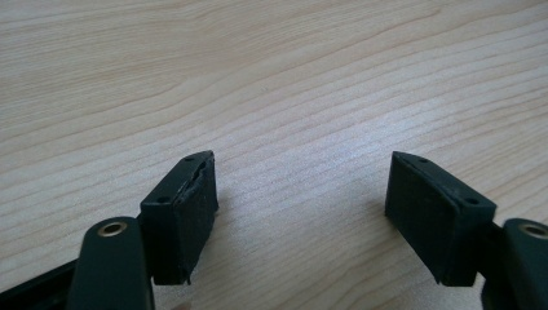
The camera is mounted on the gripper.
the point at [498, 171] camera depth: 114 mm
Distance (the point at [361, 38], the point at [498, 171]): 93 mm
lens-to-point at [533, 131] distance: 124 mm
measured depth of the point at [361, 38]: 154 mm
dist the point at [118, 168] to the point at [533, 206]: 163 mm
